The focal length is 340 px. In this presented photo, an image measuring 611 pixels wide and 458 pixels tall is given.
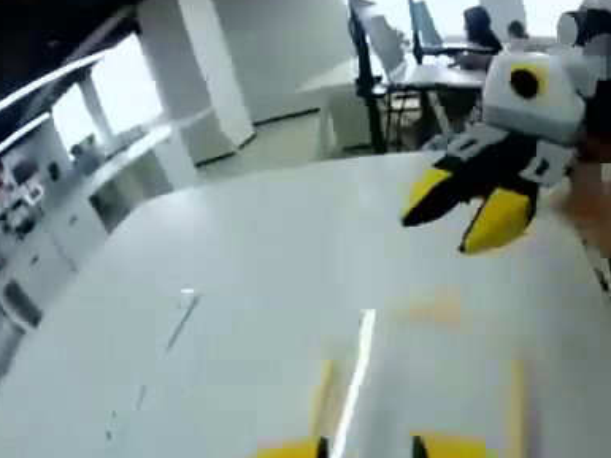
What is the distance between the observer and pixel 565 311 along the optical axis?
0.784 ft

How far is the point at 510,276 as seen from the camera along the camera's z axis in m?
0.293

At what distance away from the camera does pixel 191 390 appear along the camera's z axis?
295mm

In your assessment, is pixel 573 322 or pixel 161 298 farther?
pixel 161 298

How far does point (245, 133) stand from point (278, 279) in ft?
12.235

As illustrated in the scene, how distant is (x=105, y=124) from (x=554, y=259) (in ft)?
16.732

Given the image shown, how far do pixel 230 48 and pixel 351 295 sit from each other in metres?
4.534

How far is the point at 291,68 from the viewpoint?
12.901 feet

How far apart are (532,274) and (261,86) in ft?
14.609

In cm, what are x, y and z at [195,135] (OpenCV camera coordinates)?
(-125.8, -107.8, 357.3)

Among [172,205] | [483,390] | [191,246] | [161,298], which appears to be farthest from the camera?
[172,205]

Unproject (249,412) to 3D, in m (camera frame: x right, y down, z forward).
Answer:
(-0.055, 0.157, 0.260)

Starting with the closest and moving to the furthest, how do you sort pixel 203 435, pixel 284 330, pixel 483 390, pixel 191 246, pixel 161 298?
pixel 483 390, pixel 203 435, pixel 284 330, pixel 161 298, pixel 191 246

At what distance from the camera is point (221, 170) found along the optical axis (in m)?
2.979

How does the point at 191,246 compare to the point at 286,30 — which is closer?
the point at 191,246

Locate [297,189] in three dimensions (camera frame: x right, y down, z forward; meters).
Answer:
(-0.014, -0.064, 0.538)

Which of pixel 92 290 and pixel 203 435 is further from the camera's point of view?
pixel 92 290

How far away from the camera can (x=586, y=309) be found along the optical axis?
0.758 ft

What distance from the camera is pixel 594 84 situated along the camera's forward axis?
118 mm

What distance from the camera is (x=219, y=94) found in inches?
152.17

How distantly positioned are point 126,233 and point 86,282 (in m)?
0.133

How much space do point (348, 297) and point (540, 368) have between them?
199 mm

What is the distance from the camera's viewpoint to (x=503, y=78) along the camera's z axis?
0.160m
